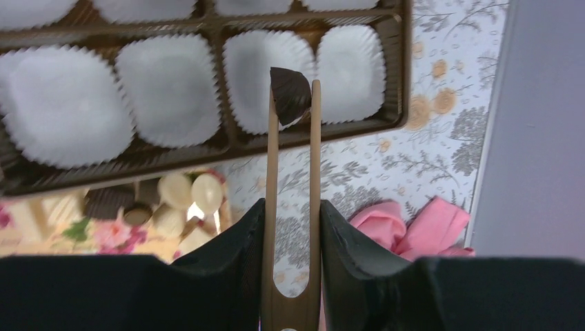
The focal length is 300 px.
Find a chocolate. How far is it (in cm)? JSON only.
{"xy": [289, 83], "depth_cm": 15.4}
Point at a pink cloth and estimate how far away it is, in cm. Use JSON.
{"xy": [429, 237], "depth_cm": 38.5}
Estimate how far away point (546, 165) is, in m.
0.380
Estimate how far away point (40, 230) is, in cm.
23.3
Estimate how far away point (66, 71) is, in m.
0.224
